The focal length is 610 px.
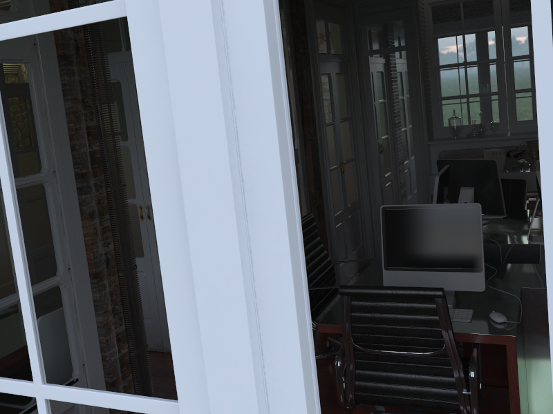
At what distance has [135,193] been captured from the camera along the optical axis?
4.50 metres

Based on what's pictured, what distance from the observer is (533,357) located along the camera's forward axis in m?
3.20

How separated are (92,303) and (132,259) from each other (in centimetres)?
30

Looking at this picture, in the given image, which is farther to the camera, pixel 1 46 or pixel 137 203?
pixel 137 203

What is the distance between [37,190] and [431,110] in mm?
4814

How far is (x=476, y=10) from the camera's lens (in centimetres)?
605

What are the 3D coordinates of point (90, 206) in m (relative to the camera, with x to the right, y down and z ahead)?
(-0.82, 0.00, 2.67)

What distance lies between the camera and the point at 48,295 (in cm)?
249

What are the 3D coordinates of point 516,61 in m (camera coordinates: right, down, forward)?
(2.35, -1.43, 6.01)

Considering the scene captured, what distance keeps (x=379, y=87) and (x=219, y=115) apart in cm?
685

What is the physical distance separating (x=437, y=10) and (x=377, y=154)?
5.24 ft

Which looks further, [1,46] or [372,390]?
[372,390]

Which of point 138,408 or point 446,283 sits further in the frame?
point 446,283

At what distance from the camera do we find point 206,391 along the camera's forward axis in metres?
0.80

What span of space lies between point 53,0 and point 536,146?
187 inches

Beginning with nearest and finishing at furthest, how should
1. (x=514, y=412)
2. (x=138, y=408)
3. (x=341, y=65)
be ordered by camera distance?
(x=138, y=408), (x=514, y=412), (x=341, y=65)

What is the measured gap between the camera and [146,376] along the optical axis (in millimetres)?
2987

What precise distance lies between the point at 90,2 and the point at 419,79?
10.8ft

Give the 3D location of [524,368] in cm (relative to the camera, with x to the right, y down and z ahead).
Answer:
(121, 79, 307)

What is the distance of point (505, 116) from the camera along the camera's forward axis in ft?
20.1

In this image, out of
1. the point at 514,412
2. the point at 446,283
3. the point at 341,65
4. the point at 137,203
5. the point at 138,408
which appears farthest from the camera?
the point at 341,65

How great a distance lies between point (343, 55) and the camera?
599 cm

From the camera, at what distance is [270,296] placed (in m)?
0.74
